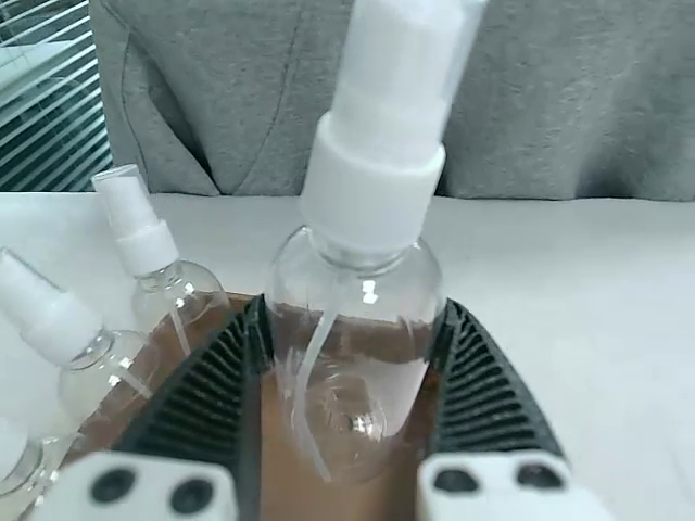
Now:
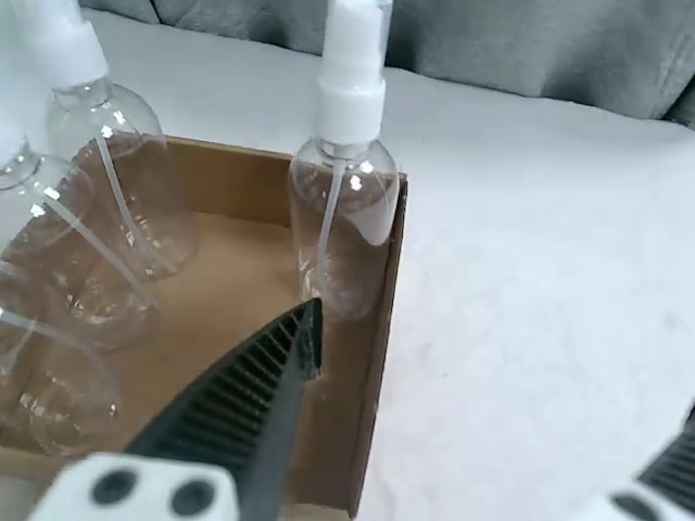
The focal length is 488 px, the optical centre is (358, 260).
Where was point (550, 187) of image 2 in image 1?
[606, 283]
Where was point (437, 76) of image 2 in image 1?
[470, 196]
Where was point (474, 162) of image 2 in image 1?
[522, 270]
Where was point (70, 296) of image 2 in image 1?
hidden
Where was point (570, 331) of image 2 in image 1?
[664, 436]
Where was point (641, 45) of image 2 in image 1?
[662, 135]
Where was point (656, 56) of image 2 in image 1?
[681, 143]
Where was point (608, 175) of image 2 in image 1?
[665, 261]
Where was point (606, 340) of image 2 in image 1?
out of view
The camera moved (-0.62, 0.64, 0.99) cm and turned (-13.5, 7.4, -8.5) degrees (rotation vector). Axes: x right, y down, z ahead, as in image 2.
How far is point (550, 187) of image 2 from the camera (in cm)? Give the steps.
Match in image 1: (606, 283)
Lens distortion: small
Corrected for the turn = (606, 283) rotated by (13.5, -7.4, 8.5) degrees = (535, 200)
Shift in x = 535 − 550 = -15 px
Pixels from centre = 535 − 358 = 177 px
Depth = (focal length × move right − pixels from centre × move ahead) ÷ shift = (488 × (-0.62) − 177 × 0.99) ÷ (-15) = (-302.56 − 175.23) ÷ (-15) = -477.79 ÷ (-15) = 31.9 cm
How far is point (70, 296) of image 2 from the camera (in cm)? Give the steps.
Match in image 1: hidden, so can't triangulate
Depth ≈ 22.8 cm
